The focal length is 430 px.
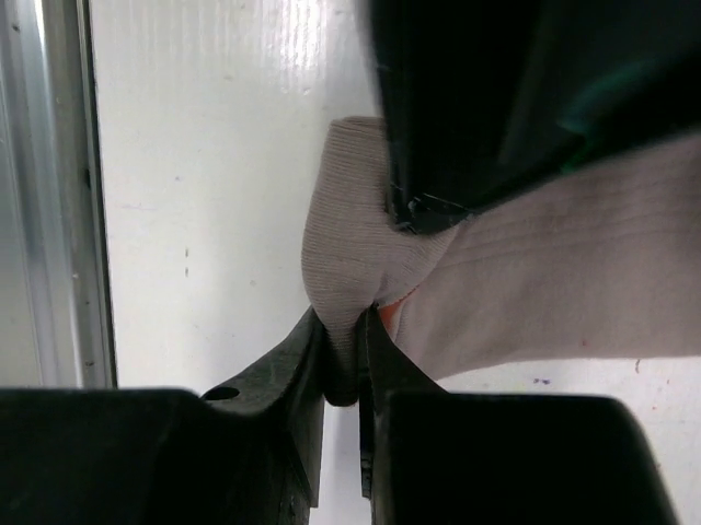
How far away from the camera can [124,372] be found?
190 mm

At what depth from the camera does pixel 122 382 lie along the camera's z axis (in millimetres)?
192

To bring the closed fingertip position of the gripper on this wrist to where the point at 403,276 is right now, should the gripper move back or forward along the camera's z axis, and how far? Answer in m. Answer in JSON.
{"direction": "back", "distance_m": 0.020}

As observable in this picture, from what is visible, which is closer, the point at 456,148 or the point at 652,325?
the point at 456,148

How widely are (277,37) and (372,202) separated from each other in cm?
7.5

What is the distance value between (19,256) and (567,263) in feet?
0.713

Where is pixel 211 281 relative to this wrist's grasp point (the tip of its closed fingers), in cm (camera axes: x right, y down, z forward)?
(-5.4, -1.0, 2.4)

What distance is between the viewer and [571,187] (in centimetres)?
14.7

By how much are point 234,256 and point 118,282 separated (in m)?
0.053

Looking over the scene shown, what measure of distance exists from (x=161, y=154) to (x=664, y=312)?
193mm

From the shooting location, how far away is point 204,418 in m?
0.041

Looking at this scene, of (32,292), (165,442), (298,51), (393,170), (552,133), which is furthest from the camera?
(32,292)

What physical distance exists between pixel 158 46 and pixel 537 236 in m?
0.150

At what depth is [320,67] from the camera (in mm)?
147

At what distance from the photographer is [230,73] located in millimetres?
150

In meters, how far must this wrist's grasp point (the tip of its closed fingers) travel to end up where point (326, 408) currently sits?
0.058

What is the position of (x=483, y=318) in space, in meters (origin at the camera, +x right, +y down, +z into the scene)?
(0.047, 0.022, 0.162)

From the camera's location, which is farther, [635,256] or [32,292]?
[32,292]

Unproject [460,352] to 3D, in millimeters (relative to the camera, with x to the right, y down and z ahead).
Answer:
(39, 36, 166)

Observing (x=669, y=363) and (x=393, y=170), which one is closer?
(x=393, y=170)

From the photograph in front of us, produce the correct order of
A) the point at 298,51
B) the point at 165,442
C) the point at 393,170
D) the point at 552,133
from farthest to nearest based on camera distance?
the point at 298,51
the point at 393,170
the point at 552,133
the point at 165,442

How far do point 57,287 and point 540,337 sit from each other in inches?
7.76

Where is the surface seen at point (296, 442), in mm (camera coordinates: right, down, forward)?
(-11, 32, 76)

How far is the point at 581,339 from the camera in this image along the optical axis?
0.160 metres

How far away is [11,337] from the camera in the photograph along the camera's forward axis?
18.8 cm

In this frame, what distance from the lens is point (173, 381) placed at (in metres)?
0.189

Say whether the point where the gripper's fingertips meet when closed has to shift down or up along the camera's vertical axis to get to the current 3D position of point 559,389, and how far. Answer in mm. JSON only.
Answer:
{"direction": "down", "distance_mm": 34}
